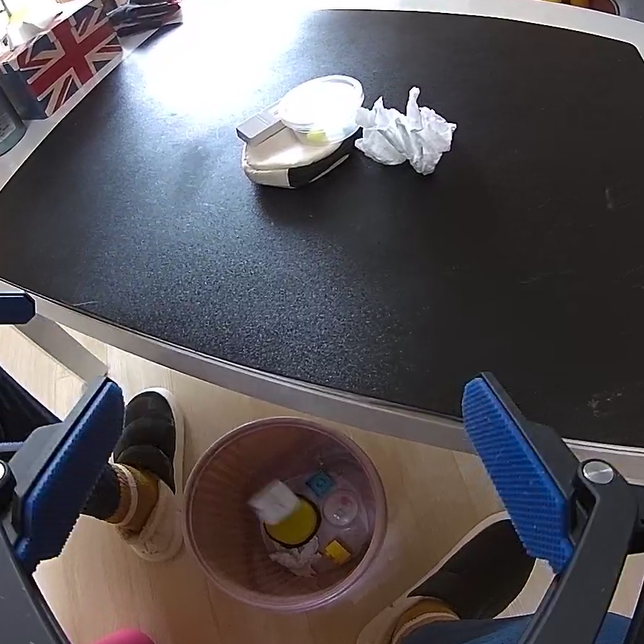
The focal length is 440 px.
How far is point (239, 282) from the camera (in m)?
0.261
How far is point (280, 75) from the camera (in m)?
0.401
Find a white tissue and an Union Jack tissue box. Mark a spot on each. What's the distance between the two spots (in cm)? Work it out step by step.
White tissue: pixel (416, 137), depth: about 25.5 cm
Union Jack tissue box: pixel (44, 75), depth: about 45.3 cm
Gap across the image: about 41.1 cm
Depth gap = 45.3 - 25.5 = 19.8 cm
Straight-line distance = sqrt(gap across the image^2 + depth gap^2) = sqrt(41.1^2 + 19.8^2) = 45.6 cm
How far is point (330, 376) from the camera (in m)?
0.213
